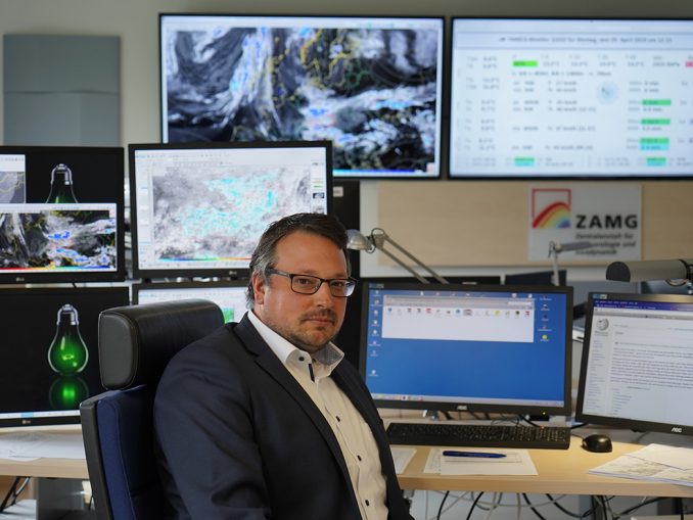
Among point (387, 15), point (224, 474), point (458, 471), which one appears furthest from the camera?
point (387, 15)

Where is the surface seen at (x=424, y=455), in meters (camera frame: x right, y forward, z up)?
(0.21, 2.39, -0.51)

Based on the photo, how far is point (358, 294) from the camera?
3.02 m

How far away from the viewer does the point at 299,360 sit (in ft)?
6.38

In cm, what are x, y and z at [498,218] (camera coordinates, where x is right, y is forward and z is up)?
(84, 500, 23)

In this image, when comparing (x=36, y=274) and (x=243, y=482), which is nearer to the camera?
(x=243, y=482)

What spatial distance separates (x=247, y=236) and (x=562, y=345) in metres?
0.97

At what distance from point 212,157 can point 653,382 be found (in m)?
1.39

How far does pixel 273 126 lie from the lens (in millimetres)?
4898

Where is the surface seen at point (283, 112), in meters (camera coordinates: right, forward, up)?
(-0.34, 4.90, 0.79)

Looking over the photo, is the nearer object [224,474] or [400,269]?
[224,474]

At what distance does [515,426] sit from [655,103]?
2944 mm

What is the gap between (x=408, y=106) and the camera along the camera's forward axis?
4902 mm

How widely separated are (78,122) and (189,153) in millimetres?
2513

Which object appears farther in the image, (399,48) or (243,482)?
(399,48)

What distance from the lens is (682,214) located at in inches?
199

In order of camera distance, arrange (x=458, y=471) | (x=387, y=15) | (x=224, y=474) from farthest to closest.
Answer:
(x=387, y=15)
(x=458, y=471)
(x=224, y=474)

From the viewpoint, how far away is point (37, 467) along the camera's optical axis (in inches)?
87.7

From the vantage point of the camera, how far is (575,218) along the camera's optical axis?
5020 mm

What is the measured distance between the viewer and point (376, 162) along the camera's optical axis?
4922 millimetres

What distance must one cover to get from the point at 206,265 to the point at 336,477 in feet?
3.48

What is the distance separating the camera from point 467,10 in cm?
495

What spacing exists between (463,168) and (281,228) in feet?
10.3
